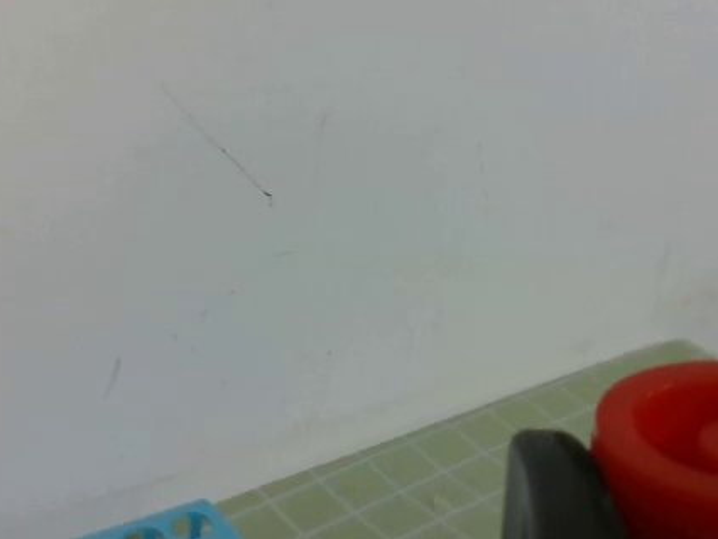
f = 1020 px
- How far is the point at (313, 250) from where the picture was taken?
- Somewhere near 69.4cm.
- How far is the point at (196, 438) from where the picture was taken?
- Somewhere near 69.7cm.
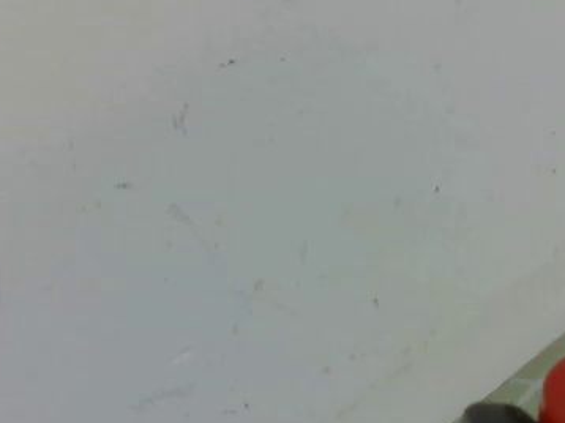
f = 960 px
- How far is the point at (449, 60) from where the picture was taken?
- Somewhere near 35.2cm.
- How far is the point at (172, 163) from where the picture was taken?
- Somewhere near 27.0cm.
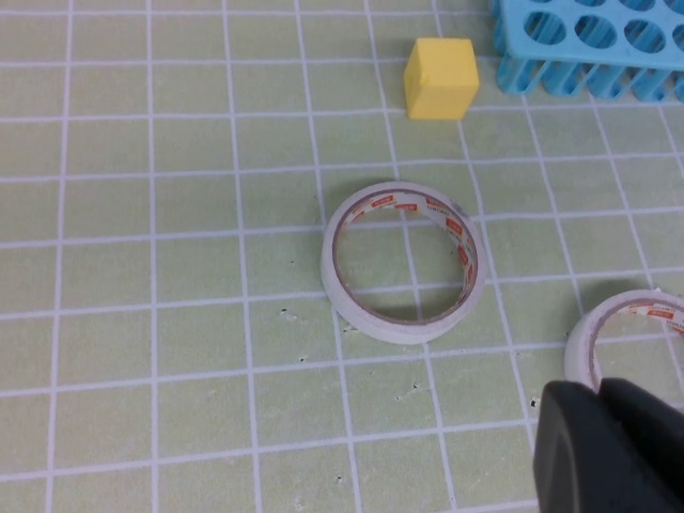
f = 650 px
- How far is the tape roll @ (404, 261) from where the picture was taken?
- Somewhere near 41.8cm.
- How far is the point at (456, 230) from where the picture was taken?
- Somewhere near 42.1cm.
